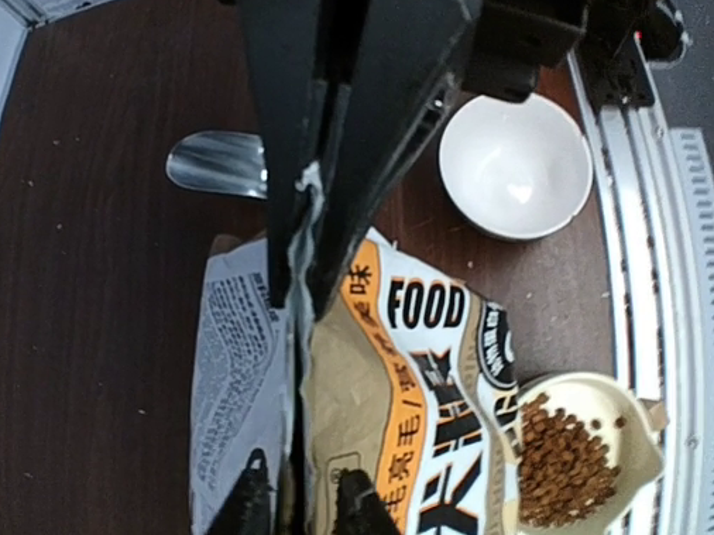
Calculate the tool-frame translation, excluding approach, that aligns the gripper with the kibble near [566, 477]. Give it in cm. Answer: Right: 18.8 cm and down: 17.7 cm
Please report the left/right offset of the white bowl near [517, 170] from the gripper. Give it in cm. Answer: Right: 17.7 cm
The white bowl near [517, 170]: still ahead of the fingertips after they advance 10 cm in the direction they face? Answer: Yes
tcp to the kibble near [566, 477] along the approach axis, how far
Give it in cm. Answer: 12.0 cm
